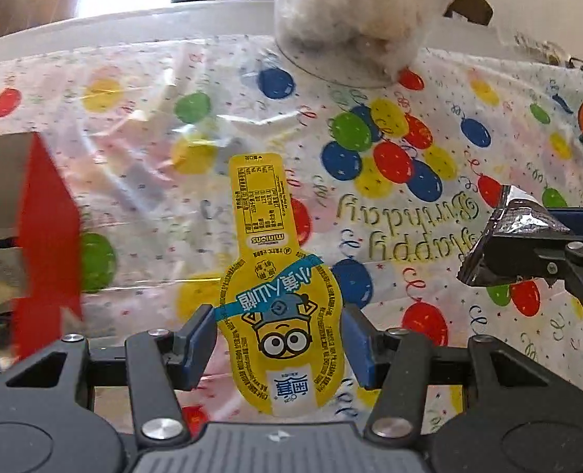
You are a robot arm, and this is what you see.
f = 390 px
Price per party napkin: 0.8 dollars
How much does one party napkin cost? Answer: One party napkin costs 0.8 dollars.
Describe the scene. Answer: A flat yellow and blue item with a cartoon face lies on a white table covering with colorful dots and birthday lettering. Black gripper fingers are at the bottom, part of a red box is on the left, and a crumpled silvery wrapper is by a black mechanical part on the right.
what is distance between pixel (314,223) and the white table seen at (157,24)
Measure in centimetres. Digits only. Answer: 35.1
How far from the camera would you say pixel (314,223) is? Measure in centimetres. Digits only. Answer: 33.5
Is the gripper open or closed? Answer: The gripper is open.
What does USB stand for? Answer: Universal Serial Bus
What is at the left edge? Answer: Part of a red box
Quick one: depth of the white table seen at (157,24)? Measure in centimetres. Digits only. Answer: 44.4
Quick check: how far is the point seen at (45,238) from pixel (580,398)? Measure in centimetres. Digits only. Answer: 26.3
